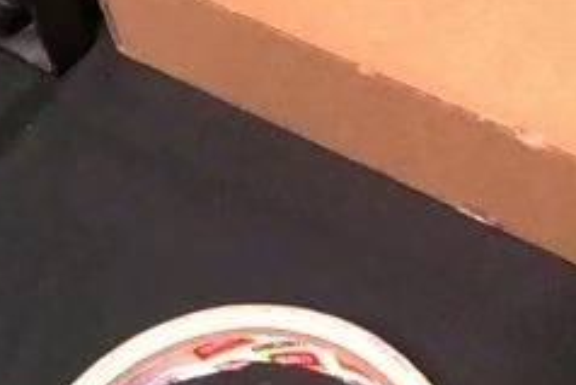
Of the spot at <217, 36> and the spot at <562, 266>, the spot at <217, 36> is higher.
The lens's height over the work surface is 193 millimeters.
